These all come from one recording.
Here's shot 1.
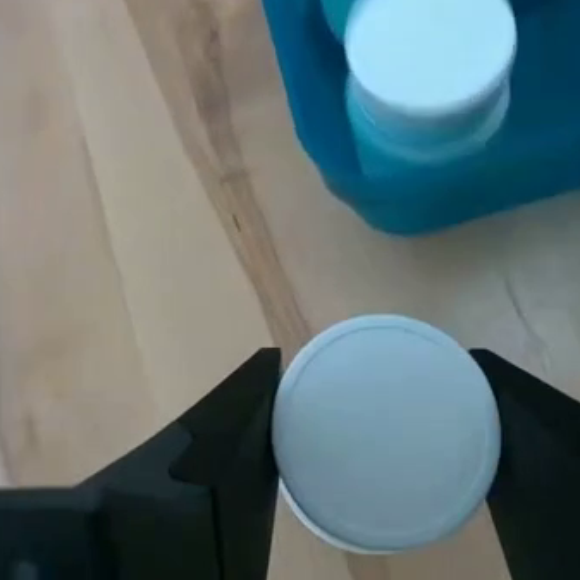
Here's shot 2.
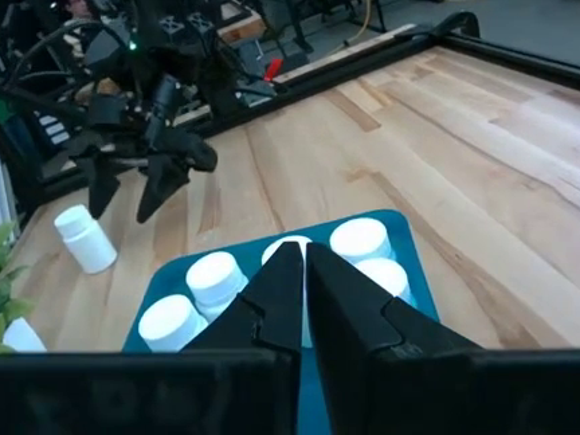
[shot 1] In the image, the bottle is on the right.
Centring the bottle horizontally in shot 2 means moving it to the right.
